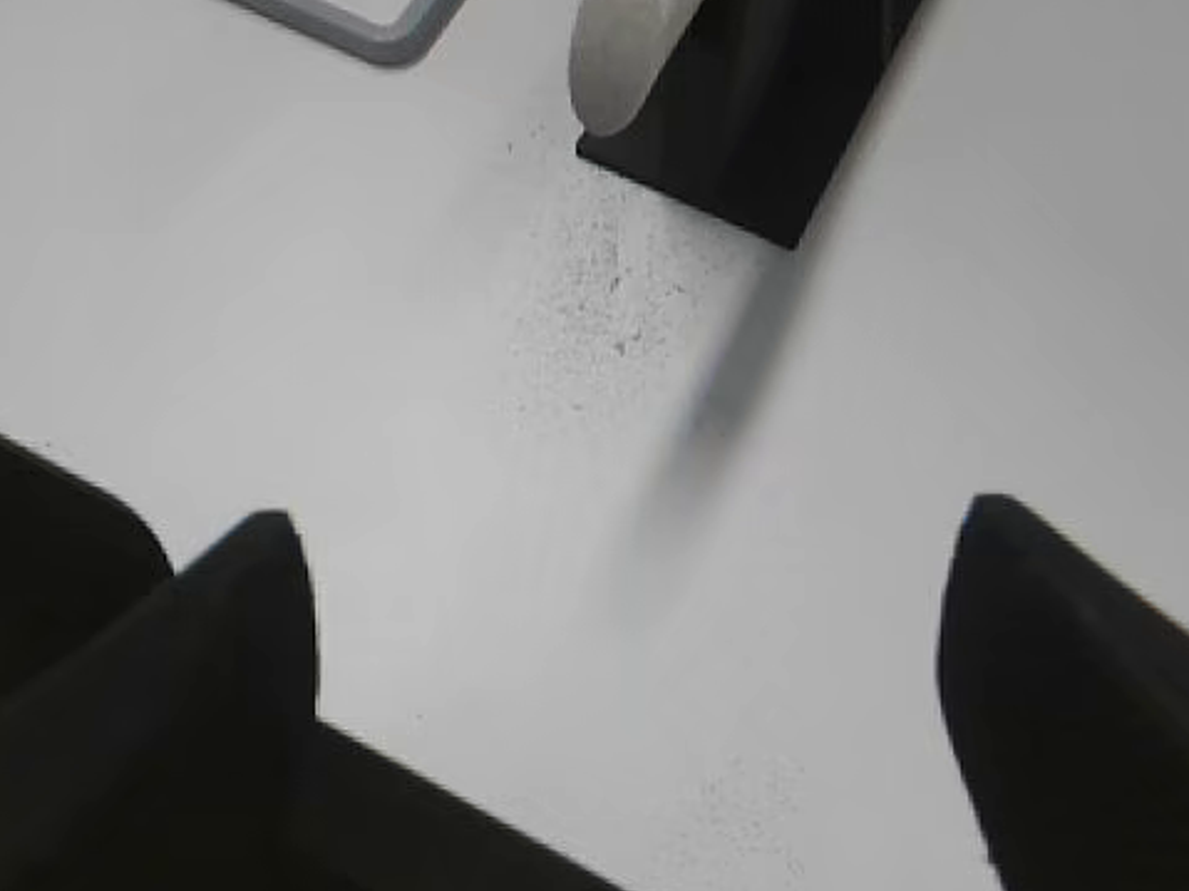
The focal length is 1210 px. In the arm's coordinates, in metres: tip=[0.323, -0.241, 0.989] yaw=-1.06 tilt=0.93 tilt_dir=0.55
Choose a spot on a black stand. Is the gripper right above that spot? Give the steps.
Black stand: pixel (748, 122)
Spot straight below the gripper: (674, 852)
Offset right in the image ≈ 0.029 m
Offset up in the image ≈ 0.205 m
Image right, in the arm's axes = (cos(yaw), sin(yaw)) = (cos(-1.06), sin(-1.06)) = (0.489, -0.872)
Image up, in the arm's axes = (-sin(yaw), cos(yaw)) = (0.872, 0.489)
Move = offset right × image right + offset up × image up = 0.029 × (0.489, -0.872) + 0.205 × (0.872, 0.489) = (0.193, 0.075) m
New position = tip + move = (0.323, -0.241) + (0.193, 0.075) = (0.516, -0.166) m
Distance to move = √(0.193² + 0.075²) = 0.207 m
Lined up (within 0.02 m)? 0.207 ≥ 0.02, so no
